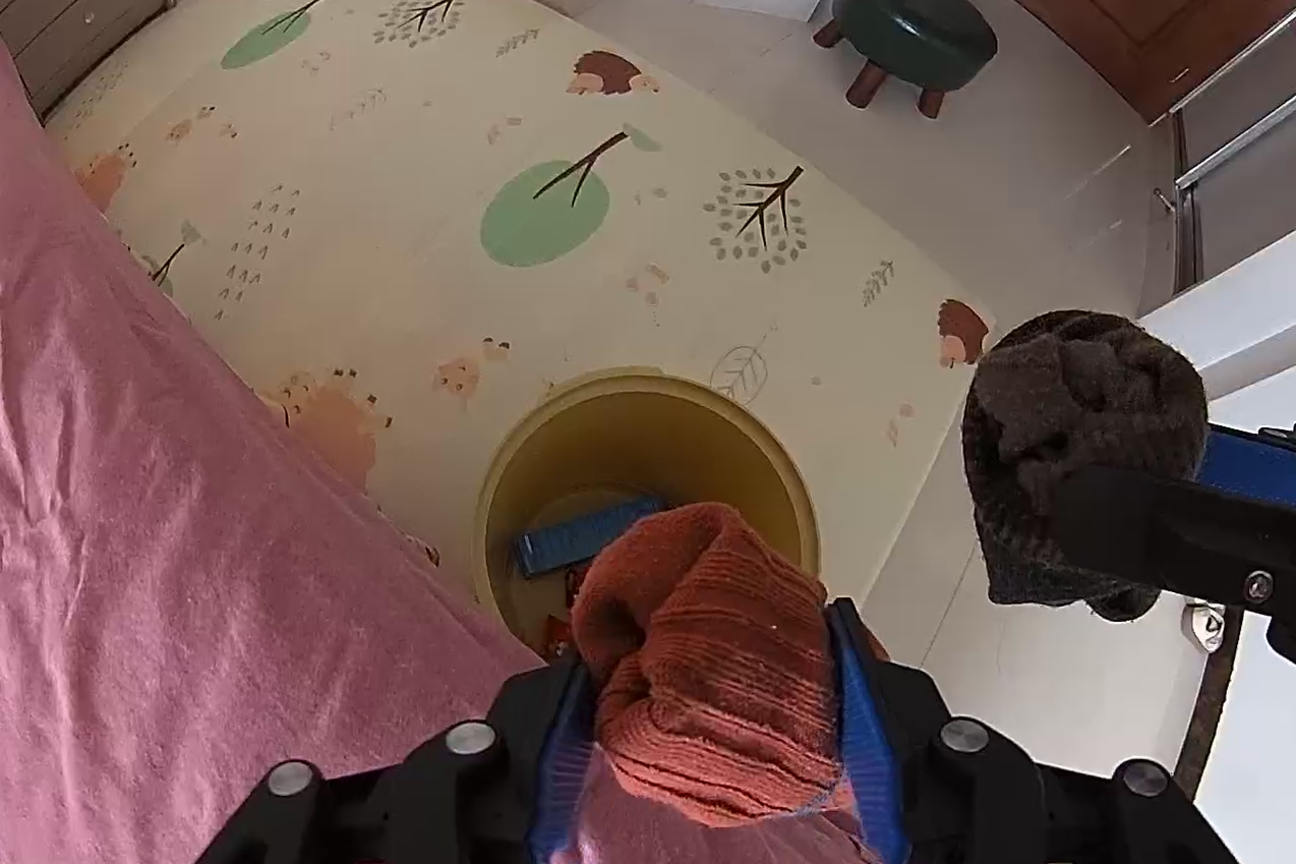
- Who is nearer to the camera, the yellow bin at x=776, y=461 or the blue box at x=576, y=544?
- the yellow bin
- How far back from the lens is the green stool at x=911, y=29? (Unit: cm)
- 89.6cm
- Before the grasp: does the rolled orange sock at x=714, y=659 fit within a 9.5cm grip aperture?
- yes
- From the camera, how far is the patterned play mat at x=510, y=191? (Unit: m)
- 0.812m
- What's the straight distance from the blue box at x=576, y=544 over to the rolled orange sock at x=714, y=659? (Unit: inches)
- 24.0in
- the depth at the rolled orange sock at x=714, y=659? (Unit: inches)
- 3.5in
